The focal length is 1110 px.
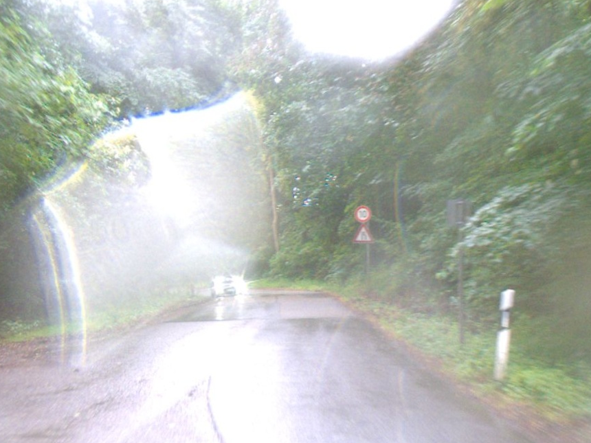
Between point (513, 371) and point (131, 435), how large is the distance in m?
6.15

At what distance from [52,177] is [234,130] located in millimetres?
40915

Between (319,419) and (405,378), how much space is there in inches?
158

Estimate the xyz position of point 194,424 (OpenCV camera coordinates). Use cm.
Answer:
(-97, 185, 1065)

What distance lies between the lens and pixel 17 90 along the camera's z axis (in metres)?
12.0

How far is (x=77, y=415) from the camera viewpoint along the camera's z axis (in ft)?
38.1

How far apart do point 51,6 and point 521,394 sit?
15724 millimetres

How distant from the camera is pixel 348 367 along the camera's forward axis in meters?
16.6

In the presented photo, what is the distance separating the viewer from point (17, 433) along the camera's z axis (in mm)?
10390

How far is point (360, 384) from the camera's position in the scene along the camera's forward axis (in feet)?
47.3

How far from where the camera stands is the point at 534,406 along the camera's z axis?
38.0 ft

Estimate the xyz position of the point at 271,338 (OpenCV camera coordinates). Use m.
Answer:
(-0.49, 2.34, 23.19)

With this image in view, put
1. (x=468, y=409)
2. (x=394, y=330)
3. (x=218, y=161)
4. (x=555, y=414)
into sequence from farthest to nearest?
(x=218, y=161)
(x=394, y=330)
(x=468, y=409)
(x=555, y=414)

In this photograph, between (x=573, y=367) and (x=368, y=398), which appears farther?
(x=573, y=367)

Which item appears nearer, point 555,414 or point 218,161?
point 555,414

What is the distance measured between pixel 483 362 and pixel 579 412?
333 cm

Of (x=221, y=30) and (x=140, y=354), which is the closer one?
(x=140, y=354)

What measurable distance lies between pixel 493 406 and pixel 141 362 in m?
7.66

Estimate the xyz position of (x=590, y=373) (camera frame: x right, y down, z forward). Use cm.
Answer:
(388, 190, 1436)

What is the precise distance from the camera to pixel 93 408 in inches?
474

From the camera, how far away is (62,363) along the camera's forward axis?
1810cm

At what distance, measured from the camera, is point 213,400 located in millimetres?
12614

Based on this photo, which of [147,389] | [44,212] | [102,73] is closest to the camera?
[147,389]
